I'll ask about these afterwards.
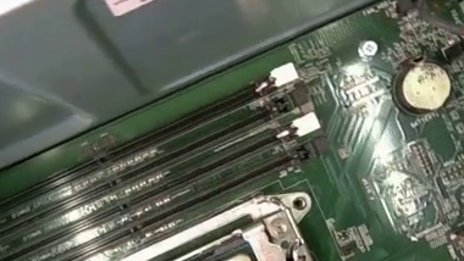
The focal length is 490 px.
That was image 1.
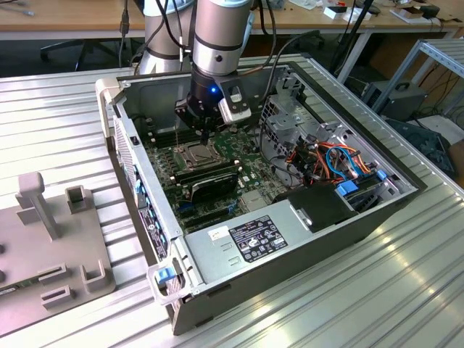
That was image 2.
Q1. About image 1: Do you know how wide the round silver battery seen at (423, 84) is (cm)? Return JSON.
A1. {"answer_cm": 2.4}

